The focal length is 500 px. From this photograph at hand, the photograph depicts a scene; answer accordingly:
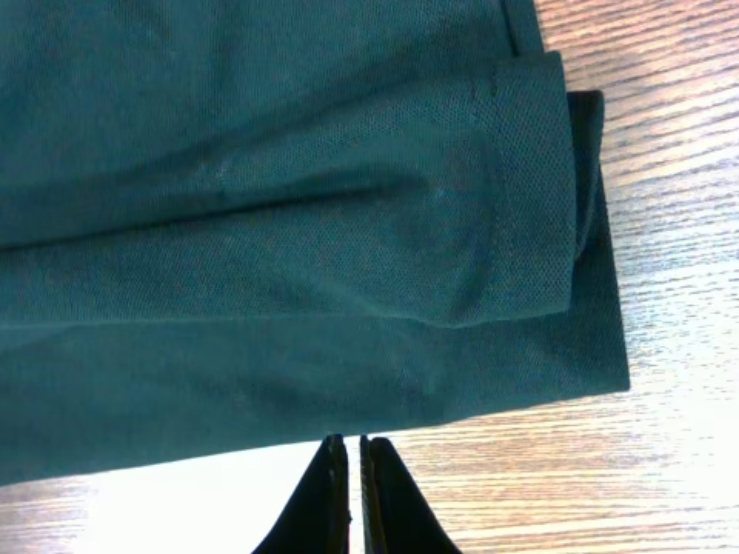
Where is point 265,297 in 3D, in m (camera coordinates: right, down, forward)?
(-0.031, 0.006, 0.150)

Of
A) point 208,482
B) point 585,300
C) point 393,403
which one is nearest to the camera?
point 585,300

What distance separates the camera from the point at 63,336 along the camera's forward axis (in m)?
0.192

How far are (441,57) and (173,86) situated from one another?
0.081 m

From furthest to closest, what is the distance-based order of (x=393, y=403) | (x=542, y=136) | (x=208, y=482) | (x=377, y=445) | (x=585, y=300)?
1. (x=208, y=482)
2. (x=393, y=403)
3. (x=585, y=300)
4. (x=542, y=136)
5. (x=377, y=445)

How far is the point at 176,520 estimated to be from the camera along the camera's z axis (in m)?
0.217

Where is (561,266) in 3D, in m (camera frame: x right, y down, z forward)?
(0.050, -0.003, 0.130)

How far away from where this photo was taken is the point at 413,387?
6.83 inches

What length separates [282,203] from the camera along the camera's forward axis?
0.150 meters

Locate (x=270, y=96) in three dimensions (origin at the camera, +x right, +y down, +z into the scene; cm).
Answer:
(-3.0, -5.4, 14.9)

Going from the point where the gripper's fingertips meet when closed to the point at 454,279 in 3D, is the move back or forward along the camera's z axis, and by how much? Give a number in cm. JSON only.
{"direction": "forward", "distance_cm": 4.3}

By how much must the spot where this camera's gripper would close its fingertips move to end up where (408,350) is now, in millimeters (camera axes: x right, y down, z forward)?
(14, -10, 74)

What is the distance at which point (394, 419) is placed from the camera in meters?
0.178

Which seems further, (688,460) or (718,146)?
(688,460)

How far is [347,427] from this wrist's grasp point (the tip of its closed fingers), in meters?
0.090

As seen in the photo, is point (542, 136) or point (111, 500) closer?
point (542, 136)

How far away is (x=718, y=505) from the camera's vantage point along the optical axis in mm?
173

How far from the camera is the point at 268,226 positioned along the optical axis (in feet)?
0.477

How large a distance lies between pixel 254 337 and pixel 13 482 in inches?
5.71

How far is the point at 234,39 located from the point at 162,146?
4.1cm

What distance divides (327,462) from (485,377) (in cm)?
9.7

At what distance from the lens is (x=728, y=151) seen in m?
0.137

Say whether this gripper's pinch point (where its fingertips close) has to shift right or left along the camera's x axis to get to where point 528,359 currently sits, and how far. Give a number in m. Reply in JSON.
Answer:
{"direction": "right", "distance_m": 0.052}

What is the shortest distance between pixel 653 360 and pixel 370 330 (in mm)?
92

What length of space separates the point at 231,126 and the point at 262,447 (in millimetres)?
118

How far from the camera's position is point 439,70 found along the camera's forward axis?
140mm

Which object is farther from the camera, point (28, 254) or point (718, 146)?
point (28, 254)
